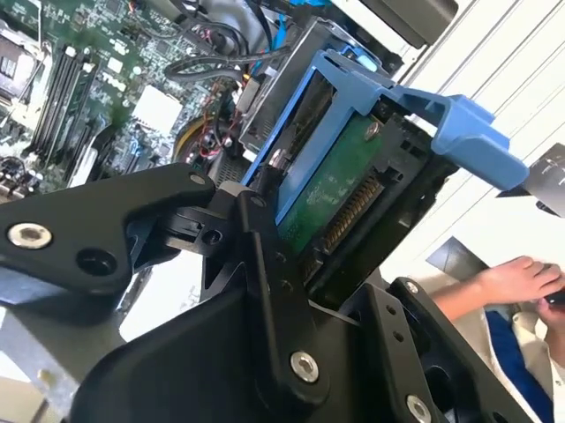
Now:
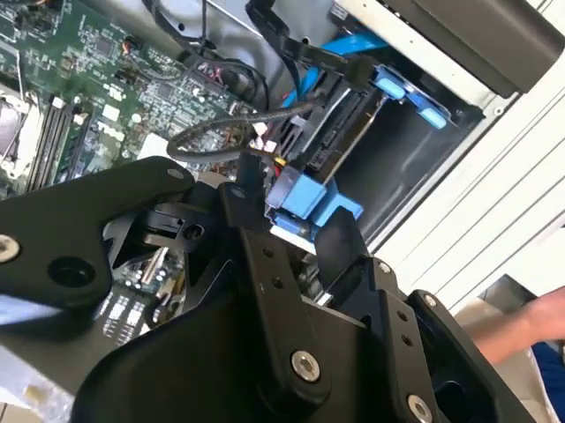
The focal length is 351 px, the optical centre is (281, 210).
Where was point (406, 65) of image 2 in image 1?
[346, 20]
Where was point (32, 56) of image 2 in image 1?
[49, 10]
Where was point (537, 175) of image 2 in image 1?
hidden
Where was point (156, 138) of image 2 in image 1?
[153, 90]
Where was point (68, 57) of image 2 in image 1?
[80, 13]
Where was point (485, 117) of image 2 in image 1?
[403, 63]
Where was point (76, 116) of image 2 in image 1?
[85, 64]
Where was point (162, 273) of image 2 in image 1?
hidden
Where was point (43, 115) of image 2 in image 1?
[56, 62]
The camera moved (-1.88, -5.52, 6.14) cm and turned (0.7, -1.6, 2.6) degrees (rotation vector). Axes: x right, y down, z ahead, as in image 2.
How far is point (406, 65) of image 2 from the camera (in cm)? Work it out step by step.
Match in image 1: (346, 20)
Lens distortion: small
Corrected for the turn = (346, 20) rotated by (-0.7, 1.6, -2.6) degrees = (347, 22)
Shift in x = 347 - 406 = -59 px
Pixels from centre = 347 - 281 = 66 px
Depth = (focal length * move right - pixels from centre * move ahead) / shift = (351 * (-1.88) - 66 * 6.14) / (-59) = (-659.88 - 405.24) / (-59) = -1065.12 / (-59) = 18.1 cm
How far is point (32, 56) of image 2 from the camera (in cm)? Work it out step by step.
Match in image 1: (49, 10)
Lens distortion: small
Corrected for the turn = (49, 10) rotated by (-0.7, 1.6, -2.6) degrees = (56, 29)
Shift in y = 29 - 56 = -27 px
Pixels from centre = 29 - 210 = -181 px
Depth = (focal length * move down - pixels from centre * move ahead) / shift = (351 * (-5.52) - (-181) * 6.14) / (-27) = (-1937.52 - (-1111.34)) / (-27) = -826.18 / (-27) = 30.6 cm
